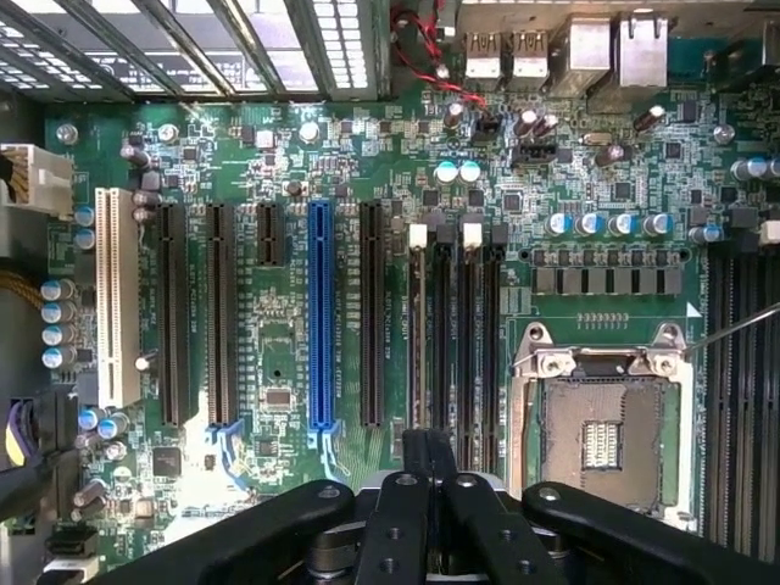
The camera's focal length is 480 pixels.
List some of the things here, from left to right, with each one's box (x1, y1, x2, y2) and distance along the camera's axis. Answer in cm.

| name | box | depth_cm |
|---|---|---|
| blue silver capacitor | [40, 279, 76, 301] | 19.2 |
| blue silver capacitor | [41, 323, 76, 347] | 19.1 |
| blue silver capacitor | [73, 205, 95, 228] | 19.3 |
| blue silver capacitor | [74, 228, 96, 251] | 19.3 |
| blue silver capacitor | [78, 407, 106, 431] | 19.3 |
| white PCI slot | [95, 188, 141, 407] | 18.5 |
| blue silver capacitor | [96, 412, 129, 440] | 19.3 |
| black PCIe slot | [156, 204, 191, 427] | 19.5 |
| black PCIe slot | [206, 204, 238, 425] | 19.4 |
| black RAM slot | [256, 202, 286, 267] | 19.5 |
| blue PCIe slot | [308, 200, 335, 431] | 19.3 |
| black PCIe slot | [360, 201, 385, 427] | 19.6 |
| black PCIe slot | [431, 244, 452, 430] | 19.6 |
| black PCIe slot | [457, 250, 478, 470] | 19.5 |
| black PCIe slot | [481, 246, 503, 474] | 18.6 |
| blue silver capacitor | [545, 212, 572, 236] | 19.4 |
| blue silver capacitor | [575, 212, 603, 236] | 19.2 |
| blue silver capacitor | [607, 213, 636, 238] | 19.2 |
| blue silver capacitor | [642, 213, 673, 236] | 19.2 |
| blue silver capacitor | [689, 225, 724, 244] | 19.2 |

